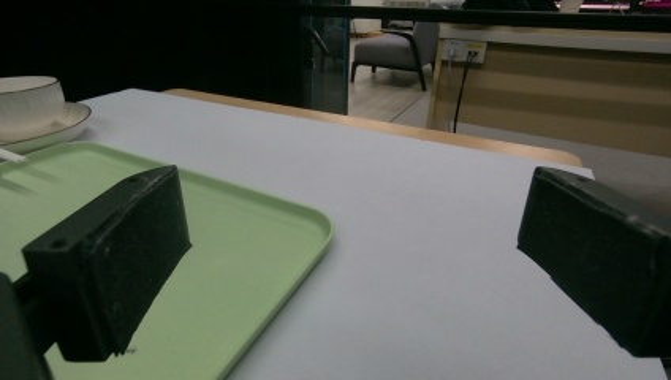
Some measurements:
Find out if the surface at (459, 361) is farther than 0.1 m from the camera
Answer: Yes.
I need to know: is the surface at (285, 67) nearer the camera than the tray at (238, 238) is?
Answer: No.
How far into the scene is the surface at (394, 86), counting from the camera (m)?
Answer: 3.36
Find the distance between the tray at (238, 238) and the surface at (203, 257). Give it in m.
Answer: 0.03
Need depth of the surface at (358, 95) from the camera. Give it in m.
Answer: 3.07
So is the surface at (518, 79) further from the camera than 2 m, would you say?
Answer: No.
